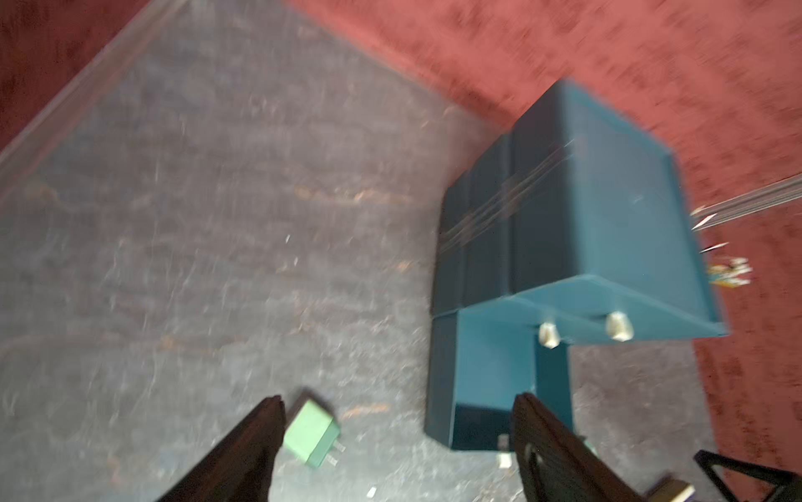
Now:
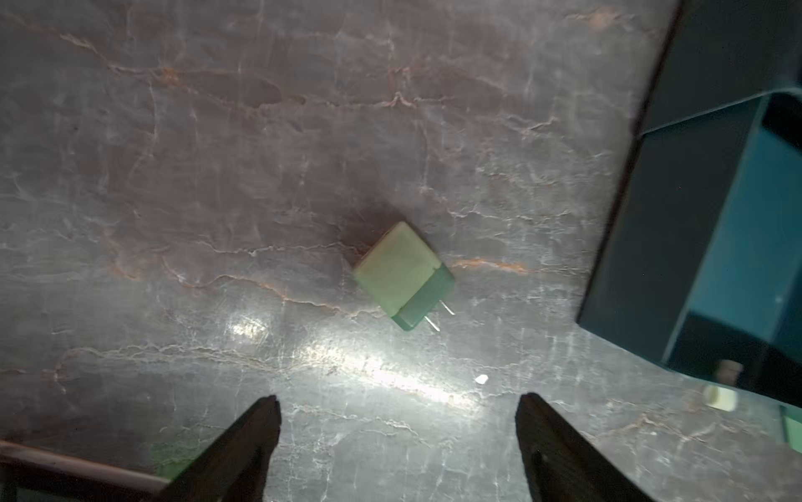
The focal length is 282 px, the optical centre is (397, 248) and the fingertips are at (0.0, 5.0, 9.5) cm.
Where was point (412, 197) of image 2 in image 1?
[314, 379]
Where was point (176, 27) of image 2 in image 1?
[173, 316]
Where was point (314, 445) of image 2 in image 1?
out of view
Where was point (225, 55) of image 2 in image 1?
[202, 325]
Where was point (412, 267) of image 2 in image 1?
[315, 426]
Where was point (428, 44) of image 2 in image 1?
[316, 295]
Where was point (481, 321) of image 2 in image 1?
[365, 449]
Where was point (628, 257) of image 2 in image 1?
[436, 387]
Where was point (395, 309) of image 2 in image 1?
[307, 456]
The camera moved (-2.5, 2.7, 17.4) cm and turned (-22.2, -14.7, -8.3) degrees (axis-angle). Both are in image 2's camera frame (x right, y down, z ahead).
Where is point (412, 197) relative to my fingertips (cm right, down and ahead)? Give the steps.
Same point in image 1: (314, 379)
Lens distortion: small, but non-square pixels can throw off triangulation
Depth by eye ≈ 17.8 cm
Right of the camera ≈ 0.9 cm
Down from the camera ≈ -3.0 cm
Offset = (right, down, depth) - fingertips = (0.9, -3.0, 17.8) - (0.0, 5.0, 9.5) = (0.9, -8.0, 8.3) cm
Between the fingers? no
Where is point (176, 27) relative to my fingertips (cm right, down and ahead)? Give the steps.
Same point in image 1: (173, 316)
Lens distortion: small, but non-square pixels can throw off triangulation
Depth by eye ≈ 15.0 cm
Right of the camera ≈ -11.9 cm
Down from the camera ≈ -11.1 cm
Offset = (right, down, depth) - fingertips = (-11.9, -11.1, 15.0) - (0.0, 5.0, 9.5) = (-11.9, -16.1, 5.5) cm
Between the fingers? no
